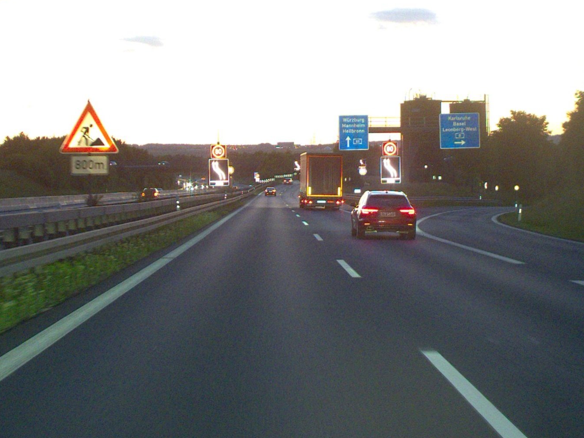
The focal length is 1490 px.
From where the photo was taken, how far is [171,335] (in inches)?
595

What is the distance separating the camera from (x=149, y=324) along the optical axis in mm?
16309

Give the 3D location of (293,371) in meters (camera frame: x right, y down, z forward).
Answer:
(0.01, 1.23, 12.15)

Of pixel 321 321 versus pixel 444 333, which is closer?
pixel 444 333

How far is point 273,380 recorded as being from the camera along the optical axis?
38.5 feet

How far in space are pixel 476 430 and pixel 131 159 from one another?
2124 cm

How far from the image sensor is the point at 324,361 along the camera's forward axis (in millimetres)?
12982

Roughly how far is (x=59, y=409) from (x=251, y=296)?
10.5 m

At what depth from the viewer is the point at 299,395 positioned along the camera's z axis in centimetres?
1103

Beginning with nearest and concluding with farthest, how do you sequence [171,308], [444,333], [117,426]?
[117,426]
[444,333]
[171,308]

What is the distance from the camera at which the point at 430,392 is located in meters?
11.1

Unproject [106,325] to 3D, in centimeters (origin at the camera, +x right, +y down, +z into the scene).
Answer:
(-201, 115, 1623)

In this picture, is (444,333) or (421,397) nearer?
(421,397)

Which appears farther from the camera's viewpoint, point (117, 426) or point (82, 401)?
point (82, 401)

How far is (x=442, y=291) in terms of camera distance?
2195cm

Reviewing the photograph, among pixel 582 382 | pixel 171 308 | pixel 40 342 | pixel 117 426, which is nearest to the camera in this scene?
pixel 117 426

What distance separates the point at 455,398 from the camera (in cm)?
1073

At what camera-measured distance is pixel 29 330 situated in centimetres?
1551

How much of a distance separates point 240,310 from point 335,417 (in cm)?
863

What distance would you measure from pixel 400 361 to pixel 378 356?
1.53 ft

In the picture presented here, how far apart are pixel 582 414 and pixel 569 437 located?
103 centimetres

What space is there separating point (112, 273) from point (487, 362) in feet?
43.1

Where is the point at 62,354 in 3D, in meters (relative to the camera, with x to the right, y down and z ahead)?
(-2.08, 1.21, 13.49)
